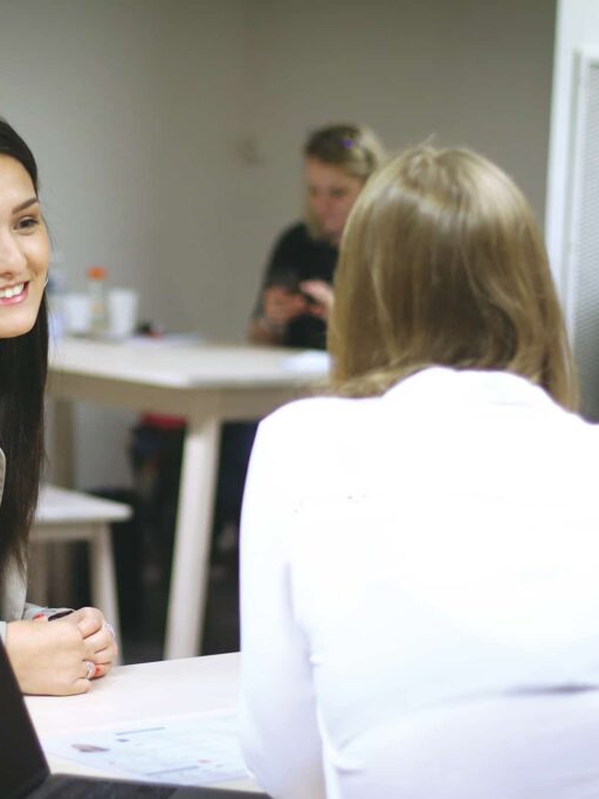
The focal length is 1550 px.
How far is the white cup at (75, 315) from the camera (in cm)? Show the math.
Edges: (74, 291), (74, 334)
Real size ~ 14.0 cm
Size in pixels = 334 - 291 = 43 px
Depth = focal length * real size / size in pixels = 1550 * 14.0 / 43 = 504.7 cm
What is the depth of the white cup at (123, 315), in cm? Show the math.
Edges: (123, 287), (123, 337)
Real size ~ 16.5 cm
Size in pixels = 337 - 287 = 50 px
Depth = focal length * real size / size in pixels = 1550 * 16.5 / 50 = 511.5 cm
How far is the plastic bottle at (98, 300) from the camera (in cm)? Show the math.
Edges: (96, 265), (99, 335)
Real size ~ 23.3 cm
Size in pixels = sqrt((99 - 96)**2 + (335 - 265)**2) = 70 px
Depth = focal length * real size / size in pixels = 1550 * 23.3 / 70 = 515.9 cm
